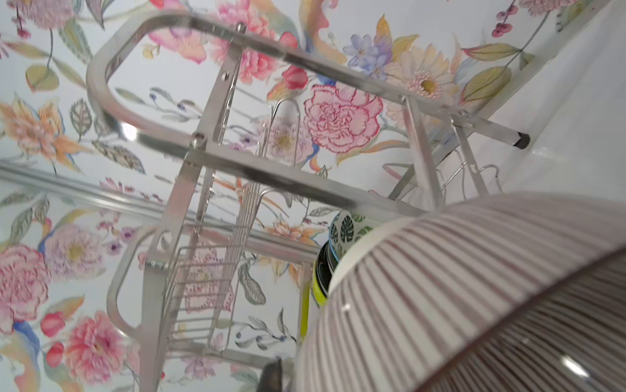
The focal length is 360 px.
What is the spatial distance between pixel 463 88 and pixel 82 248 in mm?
829

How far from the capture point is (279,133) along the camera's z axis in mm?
633

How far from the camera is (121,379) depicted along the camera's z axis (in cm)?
71.1

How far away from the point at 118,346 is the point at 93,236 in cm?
24.2

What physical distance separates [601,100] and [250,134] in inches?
19.15

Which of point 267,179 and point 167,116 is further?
point 167,116

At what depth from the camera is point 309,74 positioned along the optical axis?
525mm

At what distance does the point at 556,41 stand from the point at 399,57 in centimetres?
17.6

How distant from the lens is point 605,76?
1.102ft

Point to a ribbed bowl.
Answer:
[511,346]

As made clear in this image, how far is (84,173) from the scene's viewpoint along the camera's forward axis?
790 mm

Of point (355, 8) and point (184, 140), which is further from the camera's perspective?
point (355, 8)

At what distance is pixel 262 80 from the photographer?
54.2 cm

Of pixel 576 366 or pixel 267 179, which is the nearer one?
pixel 576 366

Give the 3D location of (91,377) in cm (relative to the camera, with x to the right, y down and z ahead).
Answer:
(-44.2, 33.7, 69.4)

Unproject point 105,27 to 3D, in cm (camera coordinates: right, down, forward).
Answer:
(-30.2, -22.9, 48.6)

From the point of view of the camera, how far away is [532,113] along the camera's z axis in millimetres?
406

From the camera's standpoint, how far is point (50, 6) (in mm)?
465
